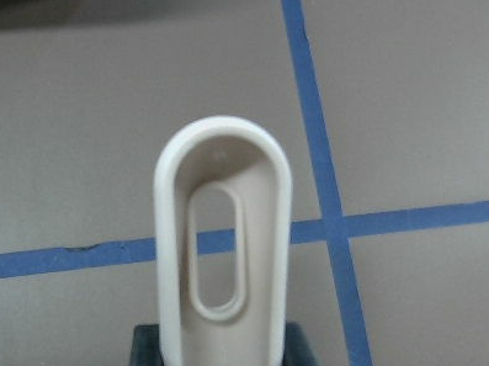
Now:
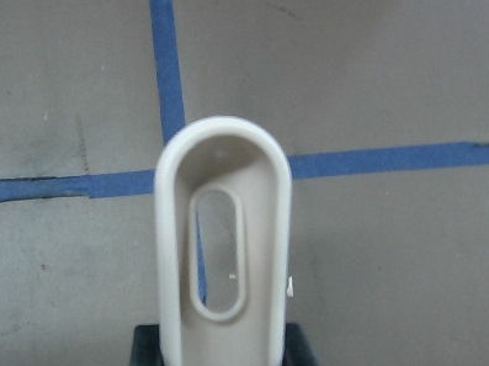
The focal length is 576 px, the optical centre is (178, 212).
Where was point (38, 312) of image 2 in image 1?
out of view
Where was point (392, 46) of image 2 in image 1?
out of view
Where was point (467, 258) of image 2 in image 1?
[53, 365]
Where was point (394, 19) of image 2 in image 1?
[0, 125]
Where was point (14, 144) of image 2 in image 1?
out of view
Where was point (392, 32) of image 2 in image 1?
out of view
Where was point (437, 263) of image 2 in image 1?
out of view
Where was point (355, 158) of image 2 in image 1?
out of view
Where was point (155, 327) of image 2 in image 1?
on the gripper
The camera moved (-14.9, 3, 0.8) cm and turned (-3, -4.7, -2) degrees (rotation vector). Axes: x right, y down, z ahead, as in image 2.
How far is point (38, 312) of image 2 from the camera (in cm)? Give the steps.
Match in image 1: out of view, so can't triangulate
Depth by eye ≈ 22.6 cm
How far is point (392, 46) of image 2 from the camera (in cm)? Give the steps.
Match in image 1: out of view, so can't triangulate
Depth by eye ≈ 24.5 cm
